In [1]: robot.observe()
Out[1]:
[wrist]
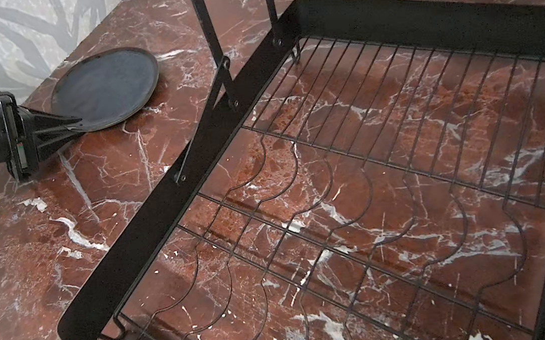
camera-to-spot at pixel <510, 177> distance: 309 mm
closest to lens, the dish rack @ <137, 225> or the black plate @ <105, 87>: the dish rack
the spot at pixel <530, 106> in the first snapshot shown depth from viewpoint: 353 mm
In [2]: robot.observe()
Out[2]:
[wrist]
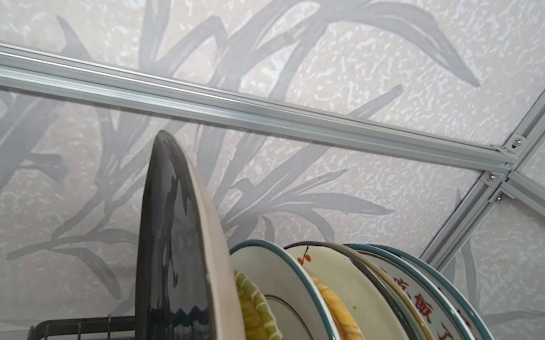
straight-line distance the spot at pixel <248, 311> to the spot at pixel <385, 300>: 77 mm
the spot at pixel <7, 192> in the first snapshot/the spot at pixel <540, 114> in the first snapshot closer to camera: the spot at pixel <540, 114> in the first snapshot
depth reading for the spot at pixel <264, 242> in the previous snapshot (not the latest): 323 mm
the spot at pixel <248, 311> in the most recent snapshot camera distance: 187 mm
